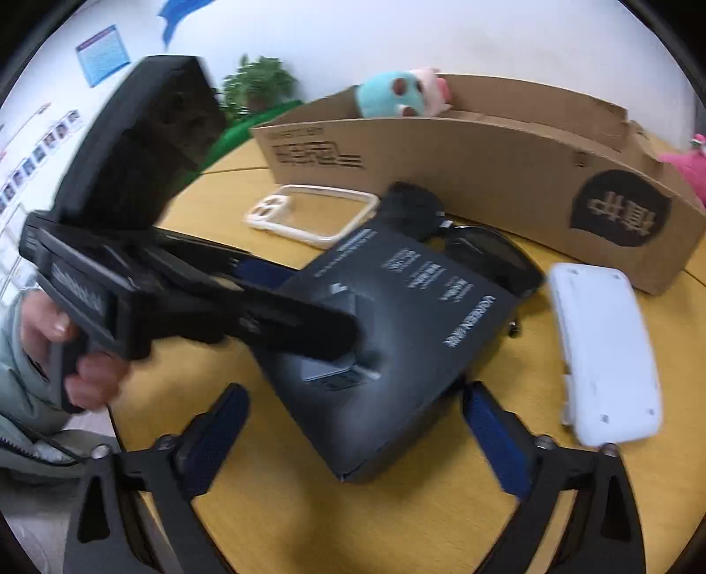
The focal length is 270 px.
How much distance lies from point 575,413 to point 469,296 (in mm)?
73

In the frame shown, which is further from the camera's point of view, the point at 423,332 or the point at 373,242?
the point at 373,242

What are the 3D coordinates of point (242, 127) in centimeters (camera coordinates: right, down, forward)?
(-51.2, -81.5, 96.9)

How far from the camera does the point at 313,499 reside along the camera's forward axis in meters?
0.111

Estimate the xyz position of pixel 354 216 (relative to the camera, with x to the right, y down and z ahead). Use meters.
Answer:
(0.000, -0.079, 0.230)

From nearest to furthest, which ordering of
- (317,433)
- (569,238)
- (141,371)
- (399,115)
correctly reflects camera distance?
(317,433), (569,238), (141,371), (399,115)

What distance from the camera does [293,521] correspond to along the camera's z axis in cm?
10.4

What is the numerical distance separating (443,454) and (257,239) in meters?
0.251

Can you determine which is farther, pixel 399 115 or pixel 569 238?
pixel 399 115

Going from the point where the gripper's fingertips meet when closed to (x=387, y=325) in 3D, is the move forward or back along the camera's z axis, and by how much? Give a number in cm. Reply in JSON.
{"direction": "back", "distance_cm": 2.1}

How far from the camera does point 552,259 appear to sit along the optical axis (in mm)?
152

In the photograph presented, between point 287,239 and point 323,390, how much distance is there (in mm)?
182

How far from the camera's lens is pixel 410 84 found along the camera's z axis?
10.50 inches

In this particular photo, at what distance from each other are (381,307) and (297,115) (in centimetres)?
32.1

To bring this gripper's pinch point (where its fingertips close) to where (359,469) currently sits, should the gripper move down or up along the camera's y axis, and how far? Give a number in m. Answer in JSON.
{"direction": "down", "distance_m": 0.018}

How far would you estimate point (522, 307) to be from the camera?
0.143 metres

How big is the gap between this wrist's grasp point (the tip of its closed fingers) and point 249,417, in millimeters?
74

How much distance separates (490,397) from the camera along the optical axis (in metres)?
0.092

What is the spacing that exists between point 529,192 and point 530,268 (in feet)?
0.156

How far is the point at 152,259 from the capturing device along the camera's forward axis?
7.7 cm

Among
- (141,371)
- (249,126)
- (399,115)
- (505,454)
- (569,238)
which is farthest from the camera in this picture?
(249,126)

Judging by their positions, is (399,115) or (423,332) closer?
(423,332)

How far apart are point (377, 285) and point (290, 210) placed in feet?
0.648

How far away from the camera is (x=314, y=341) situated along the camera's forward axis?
3.53 inches

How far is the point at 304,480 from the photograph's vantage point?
0.387 feet

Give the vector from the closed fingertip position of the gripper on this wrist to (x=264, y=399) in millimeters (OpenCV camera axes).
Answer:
(-56, 20, 24)

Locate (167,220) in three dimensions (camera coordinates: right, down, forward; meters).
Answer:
(-0.382, -0.175, 0.437)
